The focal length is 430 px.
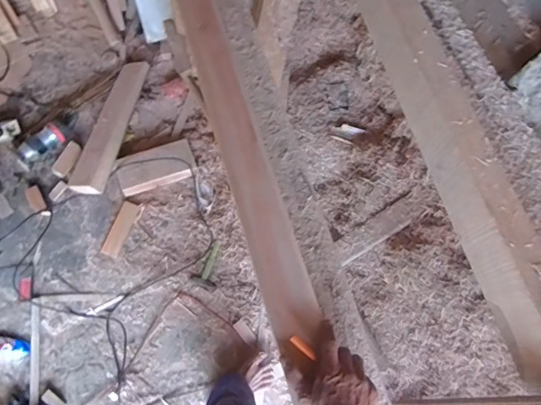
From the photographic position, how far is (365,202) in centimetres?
129.7

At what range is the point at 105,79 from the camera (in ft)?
5.229

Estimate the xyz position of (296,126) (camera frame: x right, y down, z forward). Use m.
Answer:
(0.084, -0.250, 1.435)

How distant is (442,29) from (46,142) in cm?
128.6

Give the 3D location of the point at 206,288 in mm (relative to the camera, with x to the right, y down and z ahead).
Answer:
(-206, 276, 1383)

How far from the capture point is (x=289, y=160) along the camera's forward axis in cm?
82.7

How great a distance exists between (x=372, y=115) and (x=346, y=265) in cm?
48.6

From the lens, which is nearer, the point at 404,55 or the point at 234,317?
the point at 404,55

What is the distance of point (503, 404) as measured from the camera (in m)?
0.769

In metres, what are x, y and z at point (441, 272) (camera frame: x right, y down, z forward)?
(0.444, 0.183, 1.173)

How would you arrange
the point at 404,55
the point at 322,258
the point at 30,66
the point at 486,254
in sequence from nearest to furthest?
the point at 322,258, the point at 486,254, the point at 404,55, the point at 30,66

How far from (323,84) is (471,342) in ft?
2.909

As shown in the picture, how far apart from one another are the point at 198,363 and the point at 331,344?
81.3 centimetres

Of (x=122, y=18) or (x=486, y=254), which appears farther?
(x=122, y=18)

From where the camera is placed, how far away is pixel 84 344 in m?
1.299

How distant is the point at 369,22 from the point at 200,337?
1010mm

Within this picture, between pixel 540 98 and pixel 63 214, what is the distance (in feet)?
4.500

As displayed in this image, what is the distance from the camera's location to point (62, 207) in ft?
4.671

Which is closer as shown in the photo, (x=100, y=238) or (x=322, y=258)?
(x=322, y=258)

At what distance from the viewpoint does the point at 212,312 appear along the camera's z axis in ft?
4.463

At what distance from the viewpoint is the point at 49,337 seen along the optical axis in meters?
1.291

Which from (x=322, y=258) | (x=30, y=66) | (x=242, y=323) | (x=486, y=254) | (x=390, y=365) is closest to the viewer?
(x=322, y=258)

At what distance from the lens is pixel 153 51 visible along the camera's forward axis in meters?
1.642
